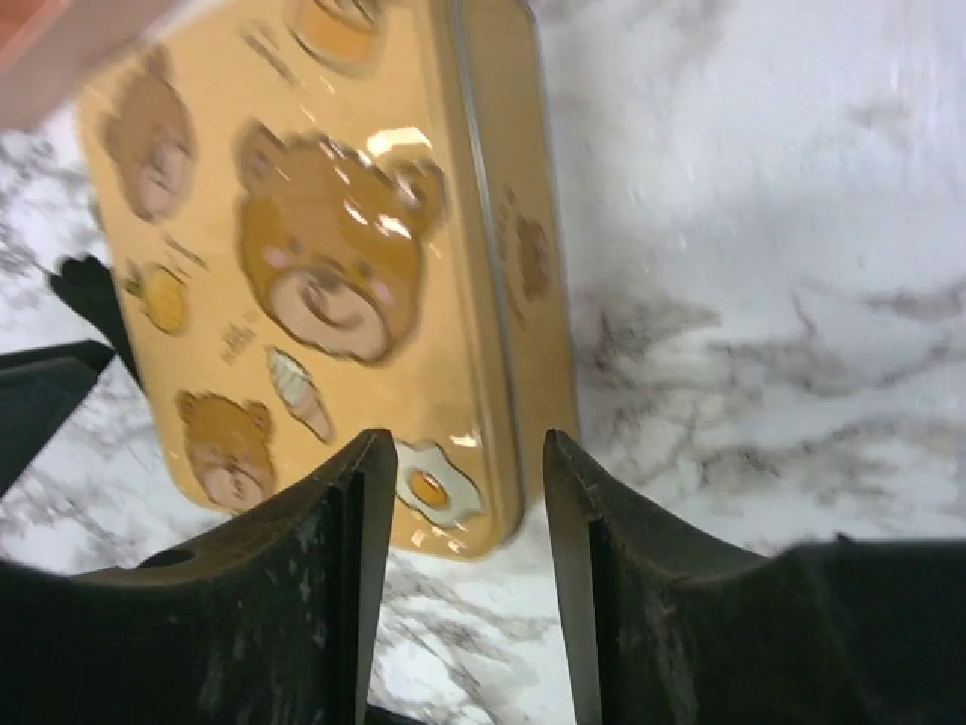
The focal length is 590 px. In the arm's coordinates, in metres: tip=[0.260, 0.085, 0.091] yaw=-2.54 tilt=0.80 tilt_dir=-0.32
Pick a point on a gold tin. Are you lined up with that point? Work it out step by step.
Gold tin: at (320, 172)
Going straight down, the gripper lands at: (519, 411)
Error right in the image: about -0.060 m
Error up in the image: about 0.069 m
Image right, in the arm's axes = (cos(yaw), sin(yaw)) = (cos(-2.54), sin(-2.54)) = (-0.824, -0.566)
Image up, in the arm's axes = (-sin(yaw), cos(yaw)) = (0.566, -0.824)
Move = error right * image right + error up * image up = -0.060 * (-0.824, -0.566) + 0.069 * (0.566, -0.824) = (0.088, -0.023) m
Target = tip + move = (0.260, 0.085) + (0.088, -0.023) = (0.348, 0.062) m
Length of the move = sqrt(0.088^2 + (-0.023)^2) = 0.091 m
Lined up (within 0.02 m)? 0.091 >= 0.02, so no
